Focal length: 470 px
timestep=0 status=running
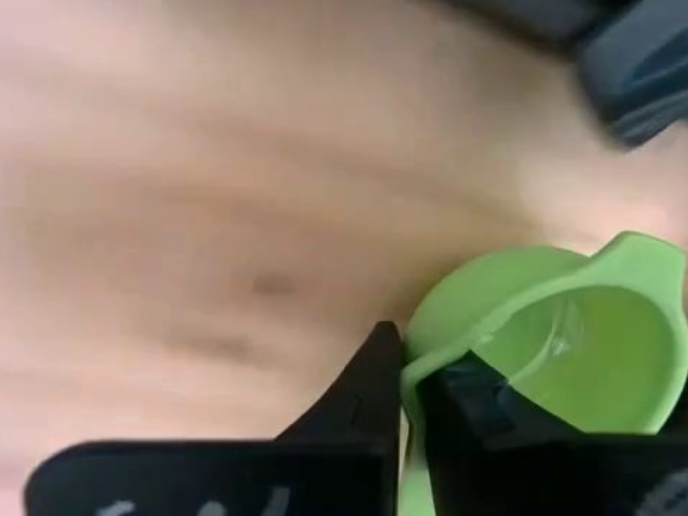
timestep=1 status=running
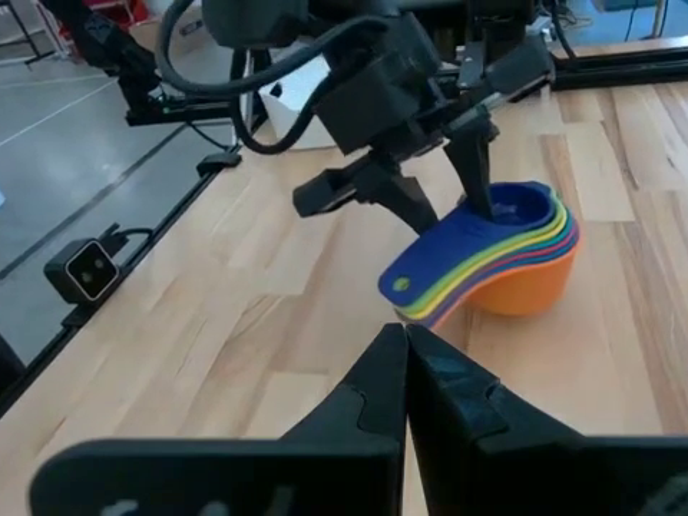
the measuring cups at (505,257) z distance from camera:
0.272 m
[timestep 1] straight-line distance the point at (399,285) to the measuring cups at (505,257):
0.066 m
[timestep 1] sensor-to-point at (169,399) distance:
0.338 m
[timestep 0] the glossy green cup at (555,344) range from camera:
0.123 m
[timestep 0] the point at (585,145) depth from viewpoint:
0.112 m
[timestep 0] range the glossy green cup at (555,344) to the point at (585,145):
0.052 m
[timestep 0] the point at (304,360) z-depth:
0.123 m
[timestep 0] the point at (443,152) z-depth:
0.106 m
